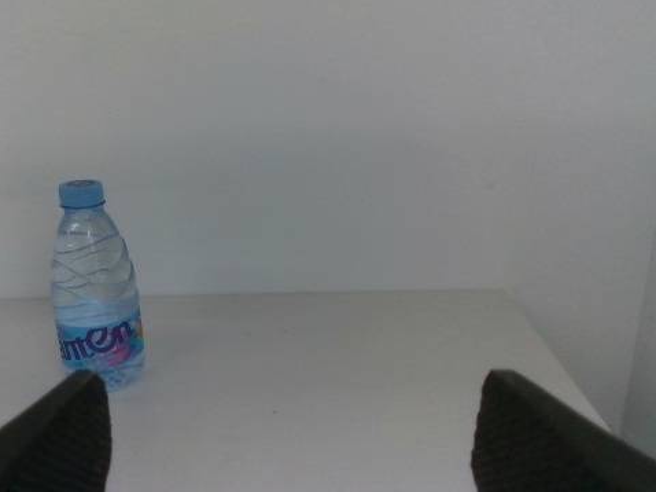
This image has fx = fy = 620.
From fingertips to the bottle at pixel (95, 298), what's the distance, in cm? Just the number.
37.2
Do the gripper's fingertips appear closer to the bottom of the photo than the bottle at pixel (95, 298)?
yes
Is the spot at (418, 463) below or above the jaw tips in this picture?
below
